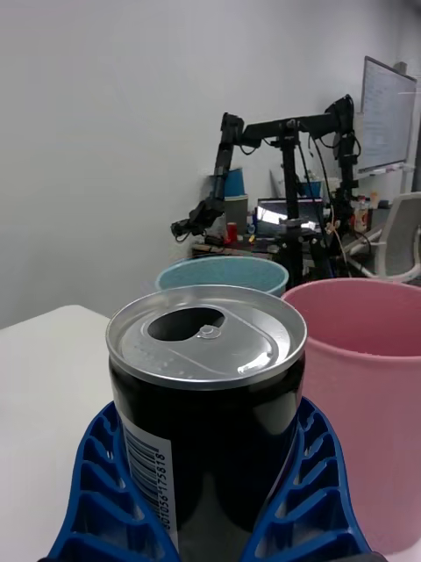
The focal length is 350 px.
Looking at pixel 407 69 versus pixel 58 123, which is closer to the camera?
pixel 58 123

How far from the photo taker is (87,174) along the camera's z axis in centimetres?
148.5

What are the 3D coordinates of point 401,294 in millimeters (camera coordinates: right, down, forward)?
(203, 11, 357)

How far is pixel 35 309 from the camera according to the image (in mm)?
1411

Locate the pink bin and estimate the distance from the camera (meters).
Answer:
(368, 395), 0.258 meters

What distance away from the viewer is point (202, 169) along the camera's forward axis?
201.0 cm

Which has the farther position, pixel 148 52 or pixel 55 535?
pixel 148 52

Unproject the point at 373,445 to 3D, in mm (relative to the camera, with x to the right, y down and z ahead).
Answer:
(134, 130, 275)

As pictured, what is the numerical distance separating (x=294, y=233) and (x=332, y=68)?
2.898 metres

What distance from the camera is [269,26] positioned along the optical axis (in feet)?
7.433

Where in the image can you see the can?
(205, 414)

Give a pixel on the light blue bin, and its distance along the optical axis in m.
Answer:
(224,273), 0.504 m

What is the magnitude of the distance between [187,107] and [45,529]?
1914 millimetres

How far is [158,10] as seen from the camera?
161.5 centimetres

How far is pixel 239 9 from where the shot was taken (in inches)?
79.70

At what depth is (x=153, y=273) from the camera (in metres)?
1.866

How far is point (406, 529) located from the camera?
0.312 metres

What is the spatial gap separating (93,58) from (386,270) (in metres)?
1.937

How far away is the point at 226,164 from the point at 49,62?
3.100 ft

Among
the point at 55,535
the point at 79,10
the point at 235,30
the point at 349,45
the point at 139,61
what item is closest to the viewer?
the point at 55,535
